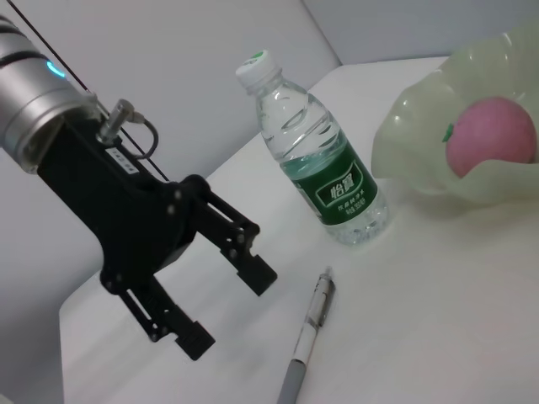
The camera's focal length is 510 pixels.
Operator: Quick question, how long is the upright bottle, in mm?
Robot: roughly 179 millimeters
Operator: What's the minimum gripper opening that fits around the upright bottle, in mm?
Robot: roughly 58 millimeters
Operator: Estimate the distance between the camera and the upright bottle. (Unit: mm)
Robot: roughly 404 millimeters
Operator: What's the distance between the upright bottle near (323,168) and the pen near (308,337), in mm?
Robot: roughly 130 millimeters
